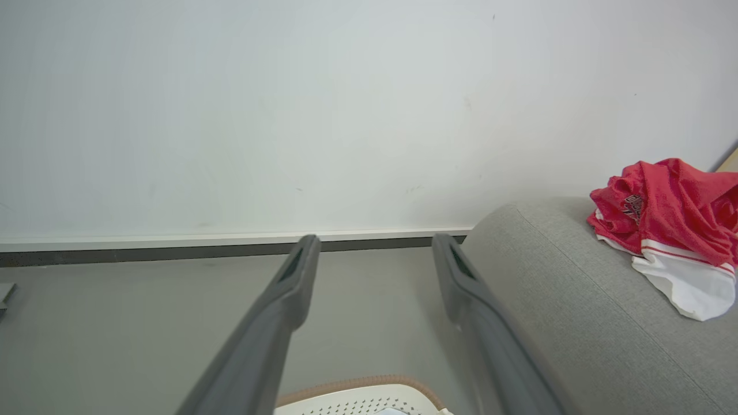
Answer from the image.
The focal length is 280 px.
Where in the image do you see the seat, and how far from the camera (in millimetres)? x=576, y=288, 402 millimetres
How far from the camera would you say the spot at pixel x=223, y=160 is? 547 millimetres
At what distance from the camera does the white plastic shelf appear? I can't see the white plastic shelf here.
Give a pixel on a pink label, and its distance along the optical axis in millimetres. I don't see a pink label.
